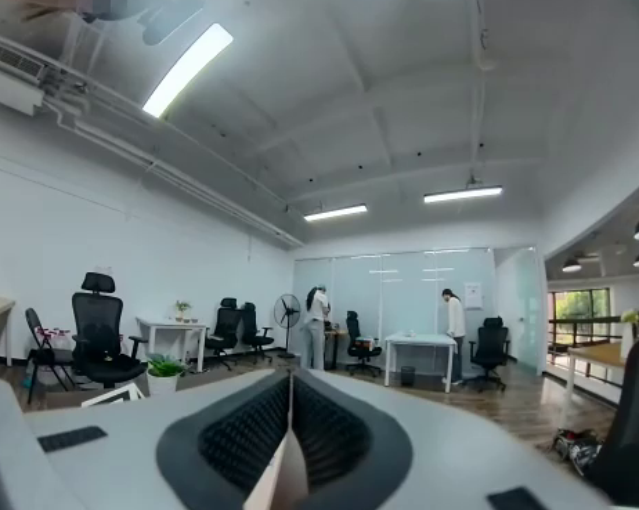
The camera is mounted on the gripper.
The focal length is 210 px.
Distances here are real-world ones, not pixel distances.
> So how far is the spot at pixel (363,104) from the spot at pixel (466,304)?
about 367 centimetres
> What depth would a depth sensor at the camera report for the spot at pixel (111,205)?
about 197 centimetres
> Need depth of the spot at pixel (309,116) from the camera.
about 270 centimetres
